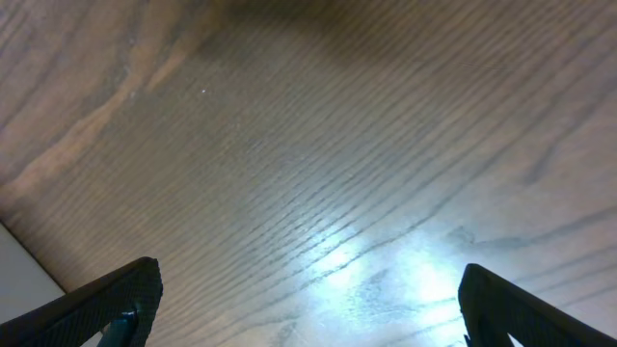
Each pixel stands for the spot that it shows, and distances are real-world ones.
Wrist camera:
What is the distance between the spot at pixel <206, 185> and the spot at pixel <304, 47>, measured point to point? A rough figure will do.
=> 10 cm
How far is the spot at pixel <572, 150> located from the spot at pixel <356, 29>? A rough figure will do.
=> 14 cm
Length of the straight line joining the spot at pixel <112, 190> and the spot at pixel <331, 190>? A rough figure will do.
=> 15 cm
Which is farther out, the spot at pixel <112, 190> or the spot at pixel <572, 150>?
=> The spot at pixel <112, 190>
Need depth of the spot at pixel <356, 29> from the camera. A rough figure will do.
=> 17 cm
